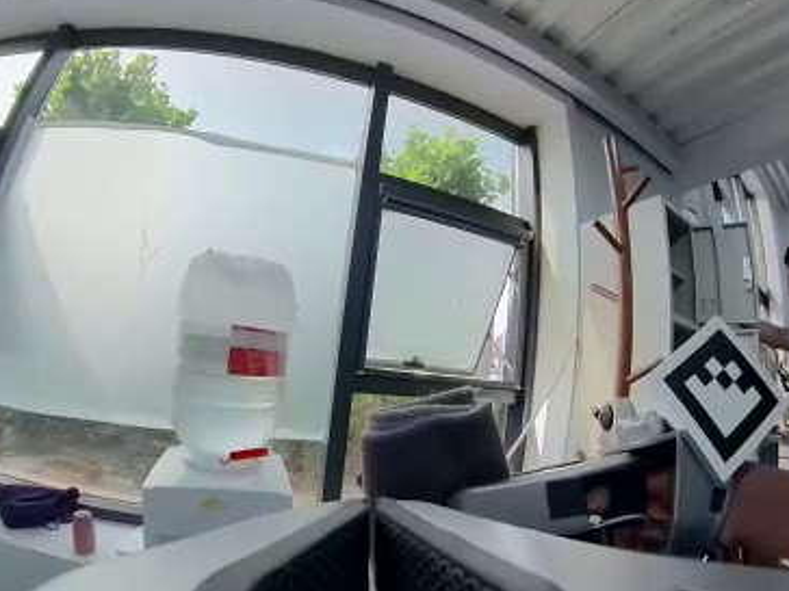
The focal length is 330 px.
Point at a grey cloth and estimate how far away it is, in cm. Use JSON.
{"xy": [432, 447], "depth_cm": 17.4}
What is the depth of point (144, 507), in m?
0.526
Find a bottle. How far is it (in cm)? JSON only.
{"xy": [235, 299], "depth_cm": 64.5}
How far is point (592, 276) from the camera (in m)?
1.250
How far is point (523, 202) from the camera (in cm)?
163.7
